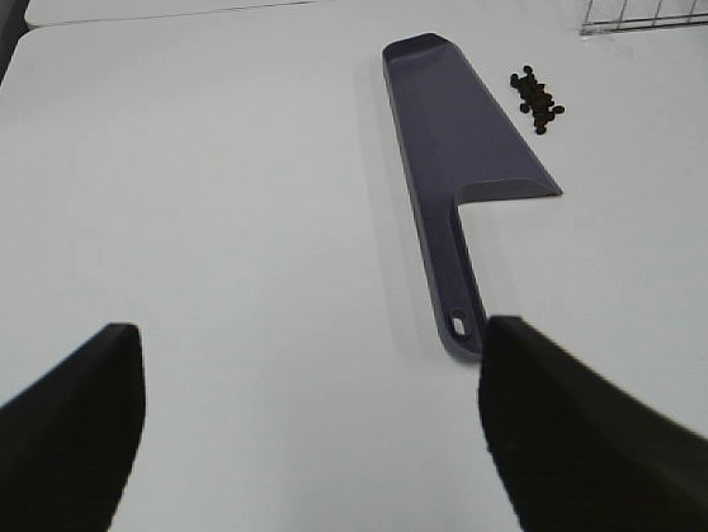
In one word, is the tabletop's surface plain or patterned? Plain
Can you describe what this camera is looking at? The view looks down on a smooth white surface with a dark grey dustpan lying on it. Beside the dustpan is a small cluster of dark round pieces, and part of a wire rack shows at the top right. Two dark, blurry gripper fingers reach in from the bottom corners.
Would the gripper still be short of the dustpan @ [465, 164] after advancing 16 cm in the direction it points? yes
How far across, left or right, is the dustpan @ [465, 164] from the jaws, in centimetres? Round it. 13 cm to the right
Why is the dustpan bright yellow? It isn't yellow; it's dark grey.
